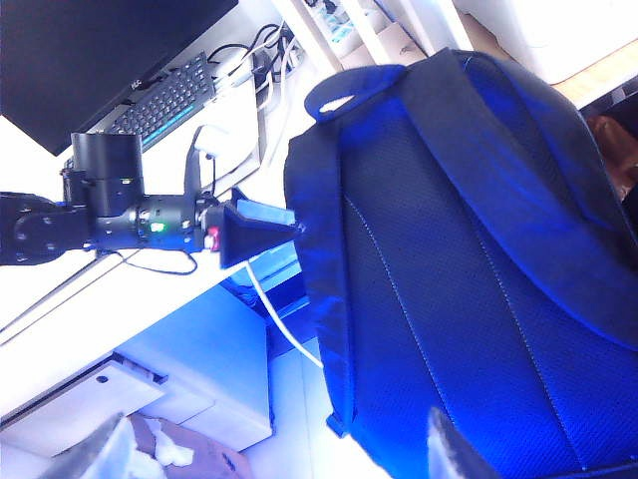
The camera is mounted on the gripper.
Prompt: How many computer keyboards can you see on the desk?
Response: Just one.

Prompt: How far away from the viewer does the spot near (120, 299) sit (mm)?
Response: 723

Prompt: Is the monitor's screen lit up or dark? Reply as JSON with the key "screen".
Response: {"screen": "dark"}

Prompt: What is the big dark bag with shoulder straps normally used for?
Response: It is used for carrying belongings on your back.

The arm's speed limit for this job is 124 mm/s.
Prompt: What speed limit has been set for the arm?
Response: 124 mm/s

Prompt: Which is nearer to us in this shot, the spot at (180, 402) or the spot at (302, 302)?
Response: spot at (180, 402)

